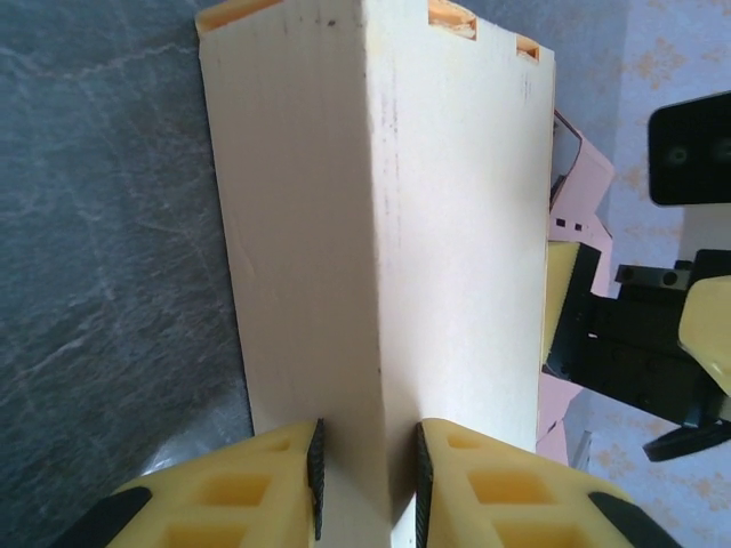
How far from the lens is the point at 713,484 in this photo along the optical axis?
0.597m

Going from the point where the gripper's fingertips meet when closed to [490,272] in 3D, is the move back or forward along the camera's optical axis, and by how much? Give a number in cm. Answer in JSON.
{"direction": "forward", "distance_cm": 2.0}

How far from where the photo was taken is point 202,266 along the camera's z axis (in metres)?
0.093

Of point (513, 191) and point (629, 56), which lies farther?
point (629, 56)

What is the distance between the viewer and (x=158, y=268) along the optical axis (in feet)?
0.279

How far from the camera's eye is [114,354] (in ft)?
0.263

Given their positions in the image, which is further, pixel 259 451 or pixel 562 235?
pixel 562 235

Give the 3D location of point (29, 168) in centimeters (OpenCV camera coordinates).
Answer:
(-4.9, -1.6, 6.7)

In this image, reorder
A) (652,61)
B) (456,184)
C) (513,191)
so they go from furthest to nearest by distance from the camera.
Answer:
(652,61) > (513,191) > (456,184)

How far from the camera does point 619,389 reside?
19.0 centimetres

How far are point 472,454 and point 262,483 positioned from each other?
0.111 ft

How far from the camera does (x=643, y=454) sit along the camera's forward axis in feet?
2.092

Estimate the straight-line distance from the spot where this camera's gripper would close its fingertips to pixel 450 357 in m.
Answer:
0.026

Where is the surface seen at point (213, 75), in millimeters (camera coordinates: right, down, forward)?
(-28, -38, 85)

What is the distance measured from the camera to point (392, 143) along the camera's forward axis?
73mm

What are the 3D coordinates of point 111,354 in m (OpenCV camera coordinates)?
(-0.044, 0.014, 0.080)

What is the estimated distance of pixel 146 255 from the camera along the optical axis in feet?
0.272

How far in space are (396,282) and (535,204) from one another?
7.8cm

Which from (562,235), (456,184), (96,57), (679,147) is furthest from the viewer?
(562,235)

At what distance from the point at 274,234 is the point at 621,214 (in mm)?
633

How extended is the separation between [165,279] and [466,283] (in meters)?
0.064

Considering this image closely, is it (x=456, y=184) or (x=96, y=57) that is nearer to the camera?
(x=96, y=57)

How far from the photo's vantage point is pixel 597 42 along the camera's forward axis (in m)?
0.395

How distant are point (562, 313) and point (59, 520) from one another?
19.0cm

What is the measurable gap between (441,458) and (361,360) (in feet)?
0.068

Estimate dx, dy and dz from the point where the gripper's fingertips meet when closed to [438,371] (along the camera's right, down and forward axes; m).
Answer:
(0.015, -0.014, 0.002)

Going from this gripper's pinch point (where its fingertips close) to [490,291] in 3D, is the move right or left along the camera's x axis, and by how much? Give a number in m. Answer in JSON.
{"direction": "right", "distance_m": 0.032}
